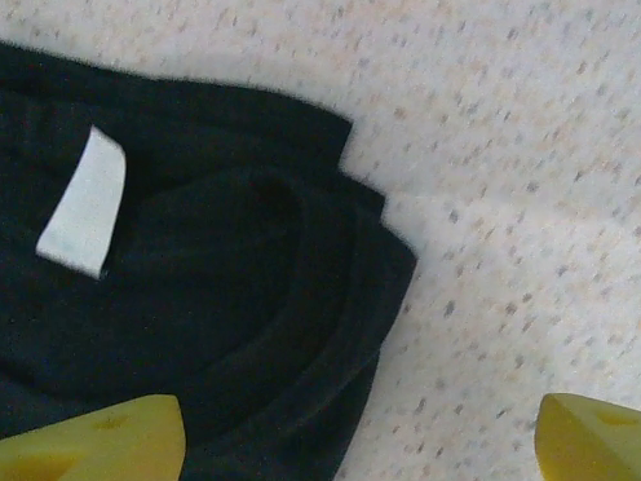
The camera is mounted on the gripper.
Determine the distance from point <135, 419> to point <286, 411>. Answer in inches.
about 3.5 in

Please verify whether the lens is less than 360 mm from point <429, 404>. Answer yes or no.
yes

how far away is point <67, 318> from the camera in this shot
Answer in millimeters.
about 194 mm

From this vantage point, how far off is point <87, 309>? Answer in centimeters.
about 19.2 cm

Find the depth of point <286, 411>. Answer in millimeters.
about 166 mm

